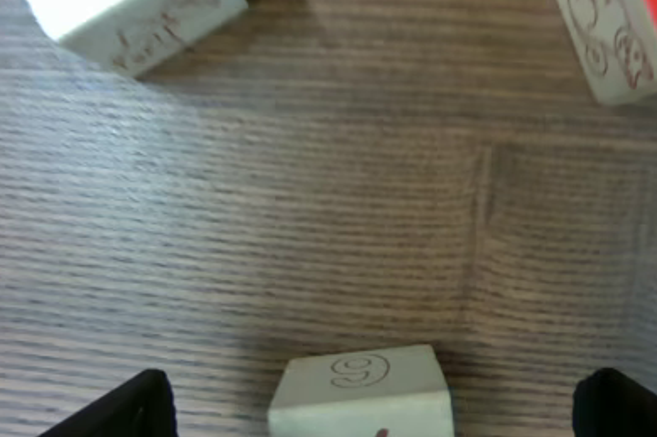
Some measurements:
Operator: If paper is unrolled rightward across the image from beyond both, which of the brown sketch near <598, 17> or the pale wooden cube near <358, 415> vanishes under it second?
Robot: the brown sketch
Operator: Tap the pale wooden cube near <358, 415> on its side farthest from the brown sketch. Does it scoot right or left as the camera sees it?
Robot: right
Operator: Tearing strips off a print of this image starting at its bottom, which of the pale wooden cube near <358, 415> or the brown sketch is torn away first?
Robot: the pale wooden cube
